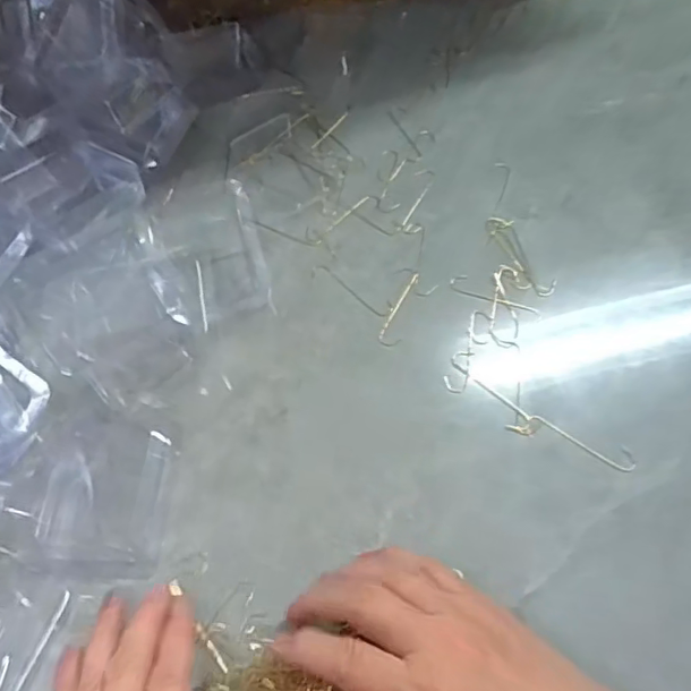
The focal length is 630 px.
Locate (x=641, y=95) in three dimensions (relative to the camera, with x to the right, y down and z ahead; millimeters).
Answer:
(248, -209, 529)

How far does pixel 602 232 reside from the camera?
446 millimetres

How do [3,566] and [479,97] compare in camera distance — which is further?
[479,97]

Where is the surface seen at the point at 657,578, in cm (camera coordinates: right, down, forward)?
(16.2, 12.1, 32.9)

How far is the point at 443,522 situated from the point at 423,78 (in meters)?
0.380

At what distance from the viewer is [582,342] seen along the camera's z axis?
15.78 inches

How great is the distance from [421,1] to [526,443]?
17.58 inches

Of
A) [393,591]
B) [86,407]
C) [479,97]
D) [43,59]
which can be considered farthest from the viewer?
[479,97]

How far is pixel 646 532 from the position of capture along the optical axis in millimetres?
339

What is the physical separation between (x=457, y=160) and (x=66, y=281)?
11.68 inches

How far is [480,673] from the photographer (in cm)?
26.4

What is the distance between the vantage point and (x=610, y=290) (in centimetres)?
41.8

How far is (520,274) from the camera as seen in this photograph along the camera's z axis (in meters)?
0.429

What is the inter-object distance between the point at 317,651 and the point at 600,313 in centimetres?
26.9

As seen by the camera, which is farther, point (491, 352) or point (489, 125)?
point (489, 125)

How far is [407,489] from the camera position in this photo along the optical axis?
1.168 feet

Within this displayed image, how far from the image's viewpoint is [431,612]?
0.286 metres

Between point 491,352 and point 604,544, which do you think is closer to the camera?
point 604,544

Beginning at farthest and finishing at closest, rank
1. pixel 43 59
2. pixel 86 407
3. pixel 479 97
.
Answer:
1. pixel 479 97
2. pixel 43 59
3. pixel 86 407

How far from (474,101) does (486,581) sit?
38.1 centimetres

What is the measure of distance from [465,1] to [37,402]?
512 millimetres

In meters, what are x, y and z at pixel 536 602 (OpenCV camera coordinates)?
(0.097, 0.131, 0.323)

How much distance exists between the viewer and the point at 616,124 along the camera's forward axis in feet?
1.666
